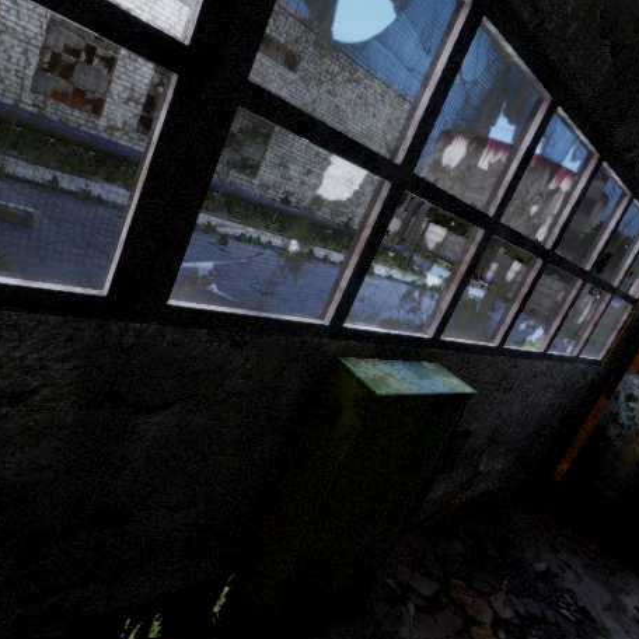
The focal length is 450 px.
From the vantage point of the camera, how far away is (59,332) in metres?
2.15

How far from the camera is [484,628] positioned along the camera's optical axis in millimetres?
4838

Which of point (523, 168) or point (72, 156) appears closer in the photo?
point (523, 168)

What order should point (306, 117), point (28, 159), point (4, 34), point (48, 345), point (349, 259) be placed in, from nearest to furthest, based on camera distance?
1. point (48, 345)
2. point (306, 117)
3. point (349, 259)
4. point (28, 159)
5. point (4, 34)

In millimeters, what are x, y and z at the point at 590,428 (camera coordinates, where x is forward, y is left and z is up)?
(8575, -5358, -2094)

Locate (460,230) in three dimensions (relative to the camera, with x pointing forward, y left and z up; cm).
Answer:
(5349, -1758, 1121)

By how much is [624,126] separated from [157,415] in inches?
194

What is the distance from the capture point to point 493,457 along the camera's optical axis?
253 inches

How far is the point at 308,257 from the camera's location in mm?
20593

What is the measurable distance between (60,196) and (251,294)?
6678mm

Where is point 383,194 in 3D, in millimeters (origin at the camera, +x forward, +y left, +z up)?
(2921, -438, 852)

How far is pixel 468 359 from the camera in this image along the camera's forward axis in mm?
4574

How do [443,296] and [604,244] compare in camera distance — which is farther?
[604,244]

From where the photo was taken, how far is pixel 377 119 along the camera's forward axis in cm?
3085

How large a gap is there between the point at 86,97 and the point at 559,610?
93.3ft

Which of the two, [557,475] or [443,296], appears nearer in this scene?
[443,296]

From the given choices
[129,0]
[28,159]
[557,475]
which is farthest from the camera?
[129,0]

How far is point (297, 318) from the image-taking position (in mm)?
3044

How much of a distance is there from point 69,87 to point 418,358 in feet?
88.7

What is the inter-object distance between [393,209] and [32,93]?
2367cm

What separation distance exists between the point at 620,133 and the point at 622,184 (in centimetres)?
90

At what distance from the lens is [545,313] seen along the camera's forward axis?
133 feet

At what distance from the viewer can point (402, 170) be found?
113 inches
